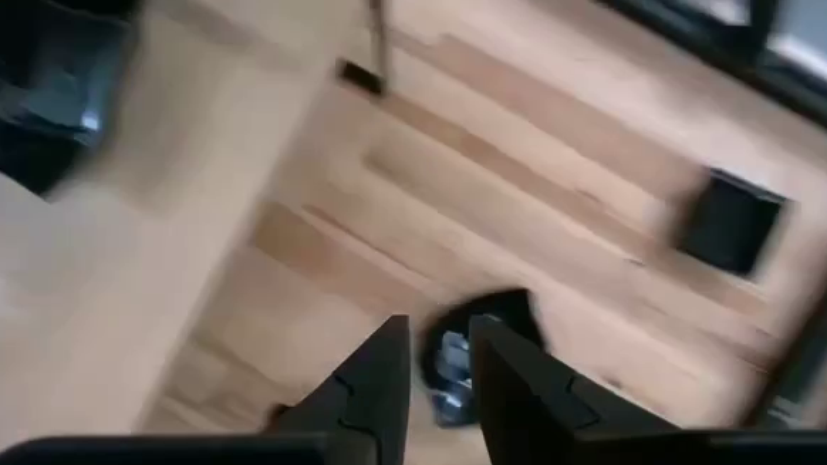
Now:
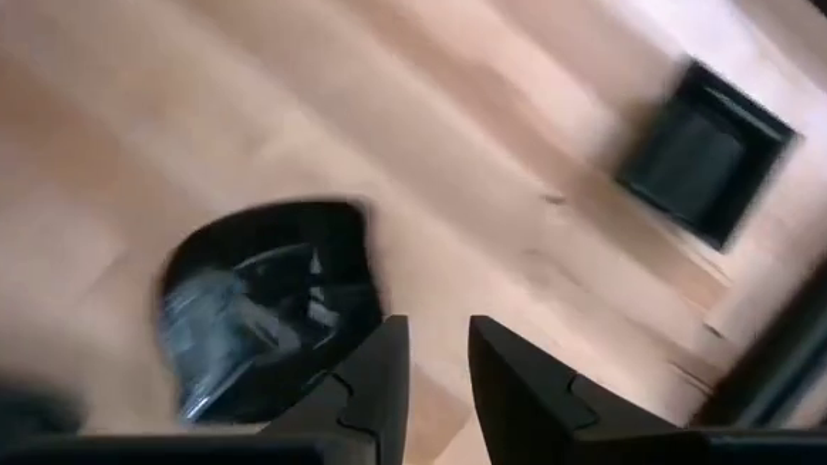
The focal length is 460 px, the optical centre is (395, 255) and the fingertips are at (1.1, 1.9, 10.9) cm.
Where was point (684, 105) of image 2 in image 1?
[710, 191]
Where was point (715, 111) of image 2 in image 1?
[732, 193]
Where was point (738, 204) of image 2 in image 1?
[754, 250]
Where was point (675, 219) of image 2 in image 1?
[719, 266]
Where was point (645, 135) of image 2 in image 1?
[689, 213]
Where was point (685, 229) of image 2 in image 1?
[724, 271]
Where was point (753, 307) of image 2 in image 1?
[789, 313]
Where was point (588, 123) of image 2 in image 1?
[650, 212]
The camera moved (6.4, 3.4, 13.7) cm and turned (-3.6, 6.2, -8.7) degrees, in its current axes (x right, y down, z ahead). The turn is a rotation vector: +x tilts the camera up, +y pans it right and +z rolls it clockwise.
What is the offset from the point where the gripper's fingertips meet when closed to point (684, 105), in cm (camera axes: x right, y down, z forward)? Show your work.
Same point in image 1: (710, 191)
Lens distortion: small
Corrected for the turn = (710, 191) rotated by (3.6, -6.2, 8.7) degrees = (651, 209)
Shift in y = 209 - 105 = 104 px
Pixels from centre = 209 - 255 = -46 px
Depth = (focal length * move down - pixels from centre * move ahead) / shift = (460 * 3.4 - (-46) * 13.7) / 104 = (1564 - (-630.2)) / 104 = 2194.2 / 104 = 21.1 cm
Right of the camera = (x - centre x) * depth / focal length = (684 - 395) * 21.1 / 460 = 13.3 cm
Down from the camera = (y - centre y) * depth / focal length = (105 - 255) * 21.1 / 460 = -6.9 cm
Offset = (right, down, depth) - fingertips = (13.3, -6.9, 21.1) - (1.1, 1.9, 10.9) = (12.2, -8.8, 10.2) cm
Between the fingers? no
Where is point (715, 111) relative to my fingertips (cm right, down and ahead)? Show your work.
Same point in image 1: (732, 193)
Lens distortion: small
Corrected for the turn = (732, 193) rotated by (3.6, -6.2, 8.7) degrees = (670, 214)
Shift in y = 214 - 111 = 103 px
Pixels from centre = 214 - 255 = -41 px
Depth = (focal length * move down - pixels from centre * move ahead) / shift = (460 * 3.4 - (-41) * 13.7) / 103 = (1564 - (-561.7)) / 103 = 2125.7 / 103 = 20.6 cm
Right of the camera: about 14.5 cm
Down from the camera: about -6.5 cm
Offset = (right, down, depth) - fingertips = (14.5, -6.5, 20.6) - (1.1, 1.9, 10.9) = (13.4, -8.4, 9.7) cm
Between the fingers? no
